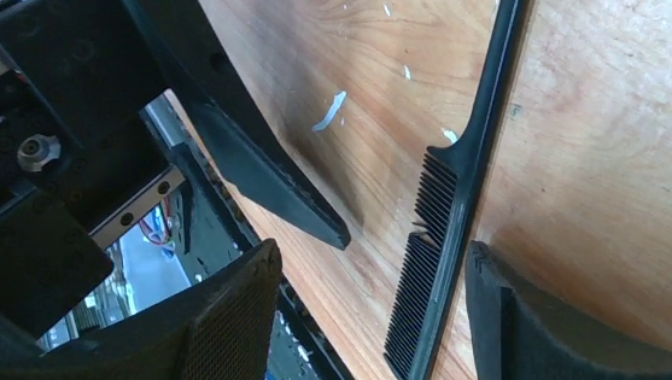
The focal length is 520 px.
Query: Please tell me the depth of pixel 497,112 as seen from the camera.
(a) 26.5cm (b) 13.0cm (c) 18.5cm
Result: (b) 13.0cm
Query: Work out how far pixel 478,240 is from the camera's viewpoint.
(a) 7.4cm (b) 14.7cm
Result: (b) 14.7cm
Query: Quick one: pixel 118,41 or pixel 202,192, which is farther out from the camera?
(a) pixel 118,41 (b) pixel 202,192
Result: (b) pixel 202,192
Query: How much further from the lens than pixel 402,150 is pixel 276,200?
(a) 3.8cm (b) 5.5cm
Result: (a) 3.8cm
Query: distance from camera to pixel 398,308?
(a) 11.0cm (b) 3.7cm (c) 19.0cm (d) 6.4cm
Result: (c) 19.0cm
